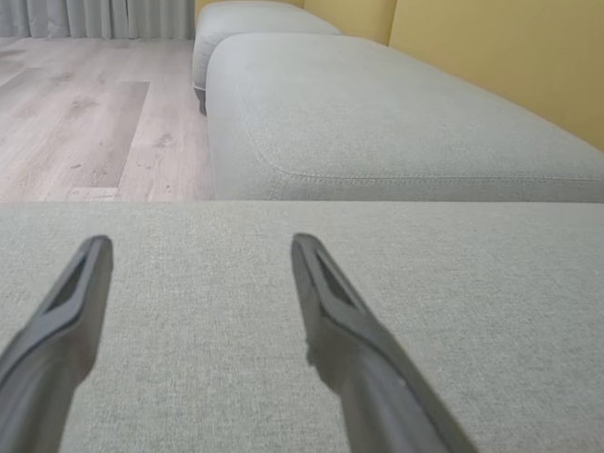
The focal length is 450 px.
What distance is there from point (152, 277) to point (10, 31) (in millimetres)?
3816

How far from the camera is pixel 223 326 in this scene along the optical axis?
26.8cm

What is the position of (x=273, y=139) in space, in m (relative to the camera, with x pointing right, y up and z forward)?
(-0.043, 0.130, 0.668)

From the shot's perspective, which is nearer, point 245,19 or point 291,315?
point 291,315

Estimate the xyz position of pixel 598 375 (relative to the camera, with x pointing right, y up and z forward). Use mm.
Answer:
(158, -81, 277)

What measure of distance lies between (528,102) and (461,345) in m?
0.854

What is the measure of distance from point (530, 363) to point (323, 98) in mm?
592

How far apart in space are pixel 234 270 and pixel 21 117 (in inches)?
67.50

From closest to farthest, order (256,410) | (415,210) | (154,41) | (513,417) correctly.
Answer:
1. (256,410)
2. (513,417)
3. (415,210)
4. (154,41)

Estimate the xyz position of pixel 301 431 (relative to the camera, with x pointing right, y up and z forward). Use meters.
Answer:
(-0.001, -0.097, 0.218)

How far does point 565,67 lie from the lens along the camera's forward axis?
2.970ft

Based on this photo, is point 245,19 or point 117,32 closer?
point 245,19

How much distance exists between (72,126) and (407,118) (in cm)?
132.4

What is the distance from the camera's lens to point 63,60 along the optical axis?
8.173 feet

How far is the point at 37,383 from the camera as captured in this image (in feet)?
0.200

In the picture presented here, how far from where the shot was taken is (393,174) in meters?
0.621

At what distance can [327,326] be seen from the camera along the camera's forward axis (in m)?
0.083

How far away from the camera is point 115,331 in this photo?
25.1 cm

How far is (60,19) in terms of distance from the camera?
311.4 cm

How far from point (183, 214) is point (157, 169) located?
985 mm

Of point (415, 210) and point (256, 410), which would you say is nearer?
point (256, 410)

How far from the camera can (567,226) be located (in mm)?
449

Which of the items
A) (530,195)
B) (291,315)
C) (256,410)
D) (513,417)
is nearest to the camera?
(256,410)
